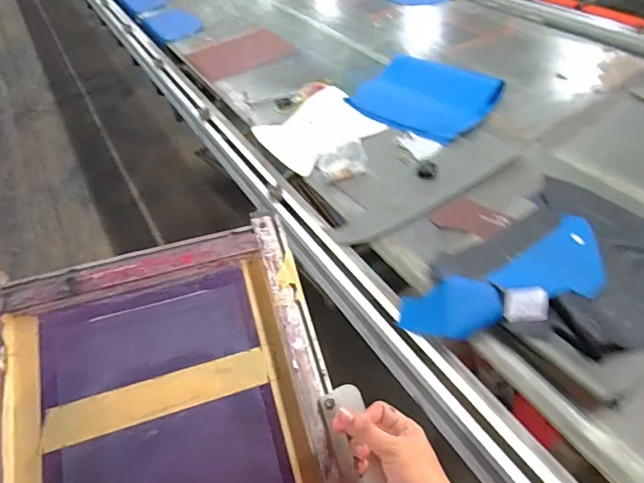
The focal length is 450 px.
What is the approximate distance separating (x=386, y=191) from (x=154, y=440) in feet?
2.479

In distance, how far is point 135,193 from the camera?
2285mm

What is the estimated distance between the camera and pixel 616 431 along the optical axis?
0.668 meters

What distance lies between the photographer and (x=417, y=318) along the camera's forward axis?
0.820 meters

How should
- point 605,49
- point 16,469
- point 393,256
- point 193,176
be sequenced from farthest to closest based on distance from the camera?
point 193,176 > point 605,49 > point 393,256 > point 16,469

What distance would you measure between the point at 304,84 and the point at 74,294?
1.069 meters

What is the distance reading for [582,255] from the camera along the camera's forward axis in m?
0.877

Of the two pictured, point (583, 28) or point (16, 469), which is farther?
point (583, 28)

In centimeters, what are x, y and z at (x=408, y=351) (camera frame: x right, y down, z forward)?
(15.4, 19.5, 78.6)

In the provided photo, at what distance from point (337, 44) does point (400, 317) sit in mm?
1286

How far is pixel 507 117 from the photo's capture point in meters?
1.231

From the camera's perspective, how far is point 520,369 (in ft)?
2.497

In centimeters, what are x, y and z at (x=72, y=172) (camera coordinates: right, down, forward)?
(-134.6, -37.1, 245.4)

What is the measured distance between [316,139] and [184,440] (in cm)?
92.0

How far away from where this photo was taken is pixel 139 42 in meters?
1.769

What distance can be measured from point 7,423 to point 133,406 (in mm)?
131

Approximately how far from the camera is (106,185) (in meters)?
2.336

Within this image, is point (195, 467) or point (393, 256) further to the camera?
point (393, 256)

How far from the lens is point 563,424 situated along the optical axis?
0.691m

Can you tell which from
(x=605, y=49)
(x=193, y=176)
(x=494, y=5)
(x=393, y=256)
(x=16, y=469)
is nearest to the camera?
(x=16, y=469)

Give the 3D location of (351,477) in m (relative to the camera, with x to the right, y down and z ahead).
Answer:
(0.033, 0.261, 0.493)

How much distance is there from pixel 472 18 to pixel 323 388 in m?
1.644
